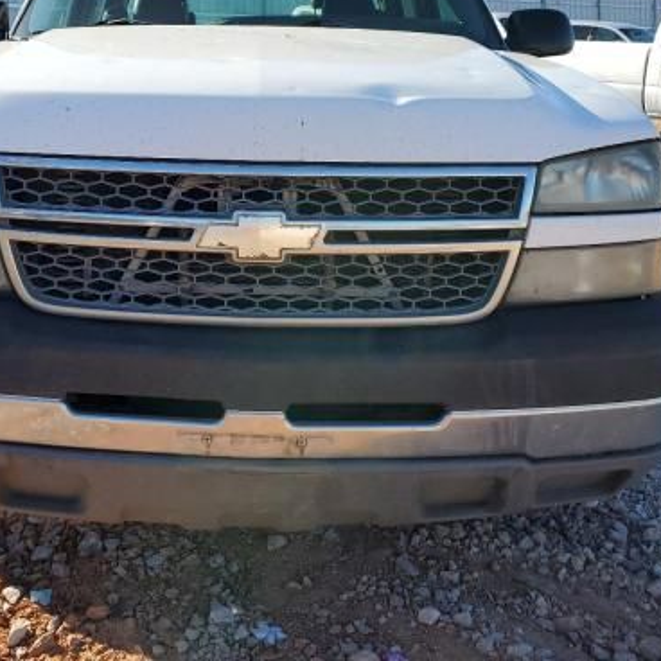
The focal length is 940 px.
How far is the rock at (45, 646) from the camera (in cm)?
229.9
